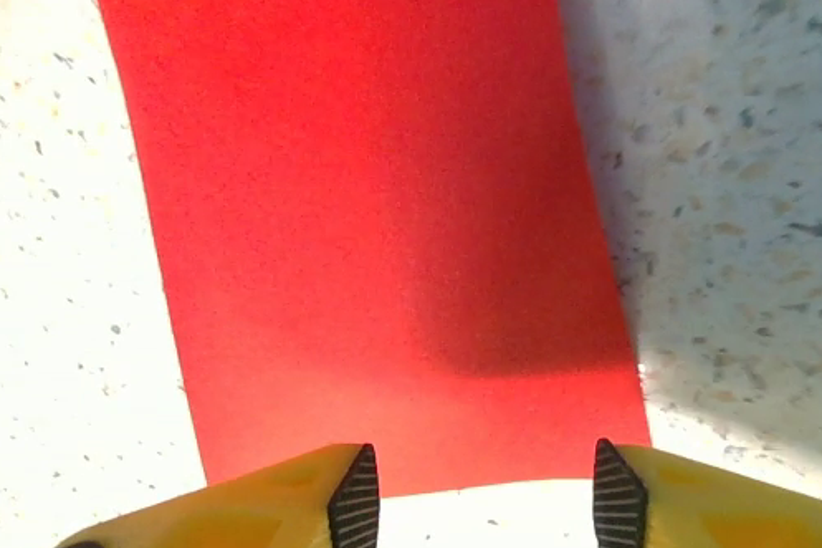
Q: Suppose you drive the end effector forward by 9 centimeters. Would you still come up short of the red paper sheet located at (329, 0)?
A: nope
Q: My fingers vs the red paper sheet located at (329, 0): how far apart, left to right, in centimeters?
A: 2.7 centimeters to the left
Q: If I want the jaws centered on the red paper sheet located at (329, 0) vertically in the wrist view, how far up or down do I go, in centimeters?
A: 5.9 centimeters up
